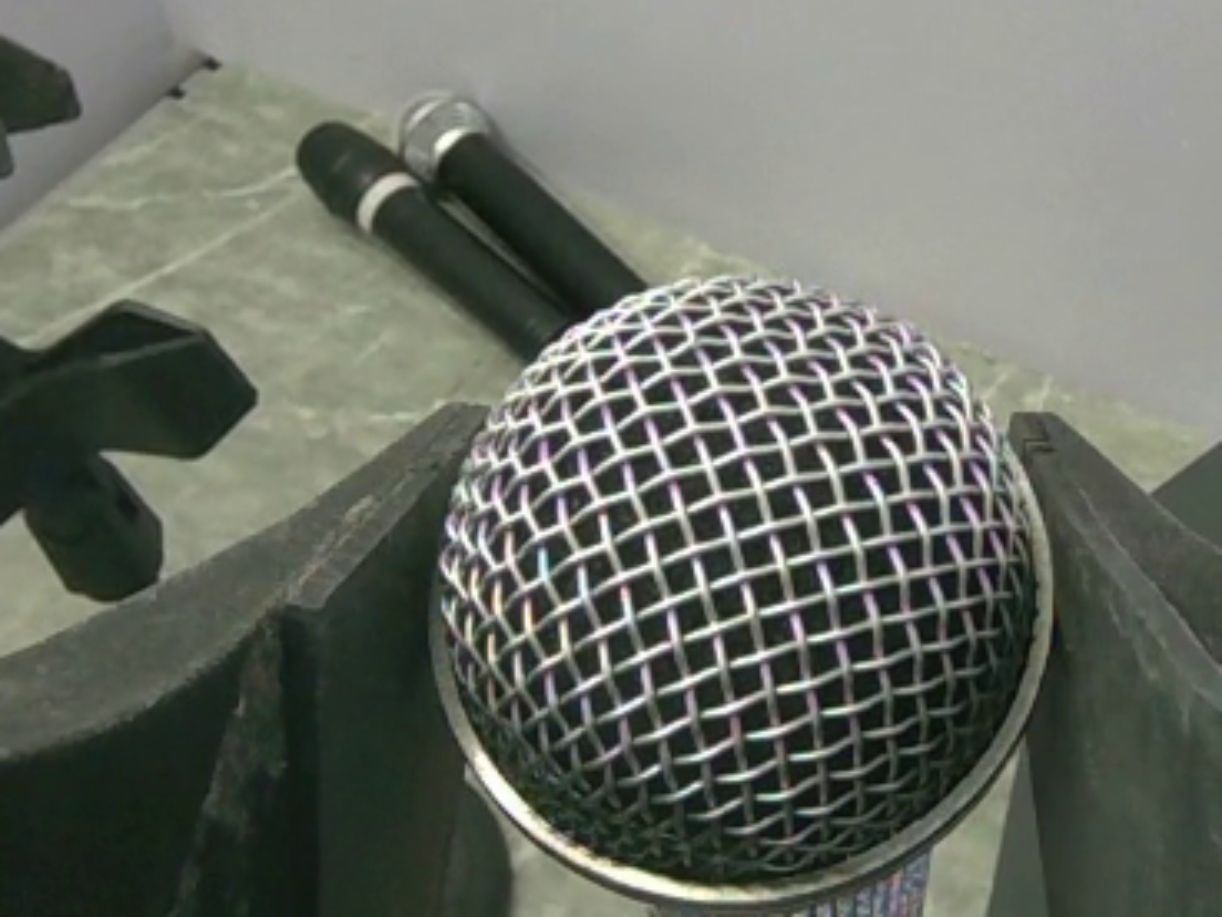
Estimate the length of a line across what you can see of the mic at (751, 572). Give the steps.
Physical span ≈ 4.8 cm
Opposite edges: (624, 893), (858, 307)
Span in pixels = √((858 - 624)² + (893 - 307)²) = 631 px
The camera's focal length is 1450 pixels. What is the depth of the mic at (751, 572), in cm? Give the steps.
Depth = focal length · physical span / span in pixels = 1450 · 4.8 / 631 = 11.0 cm
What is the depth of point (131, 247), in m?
0.772
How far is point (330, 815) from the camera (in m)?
0.094
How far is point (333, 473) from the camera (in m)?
0.669
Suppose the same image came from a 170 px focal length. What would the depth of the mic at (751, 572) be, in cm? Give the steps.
Depth = focal length · physical span / span in pixels = 170 · 4.8 / 631 = 1.3 cm
